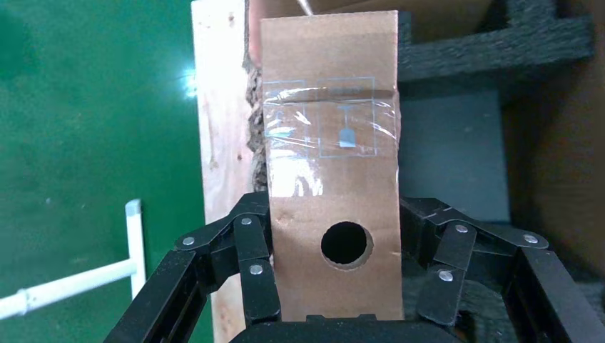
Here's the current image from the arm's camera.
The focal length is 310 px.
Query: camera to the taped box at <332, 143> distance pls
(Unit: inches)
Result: Maybe 4.9 inches.
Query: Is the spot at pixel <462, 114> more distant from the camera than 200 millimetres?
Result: Yes.
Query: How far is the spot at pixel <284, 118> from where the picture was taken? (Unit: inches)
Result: The spot at pixel <284, 118> sits about 4.8 inches away.
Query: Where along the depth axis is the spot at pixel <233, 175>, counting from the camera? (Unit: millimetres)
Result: Approximately 445 millimetres.
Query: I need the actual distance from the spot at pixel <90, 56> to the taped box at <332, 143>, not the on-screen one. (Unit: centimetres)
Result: Estimated: 63.2 centimetres.
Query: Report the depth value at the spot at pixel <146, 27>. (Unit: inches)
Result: About 21.0 inches.
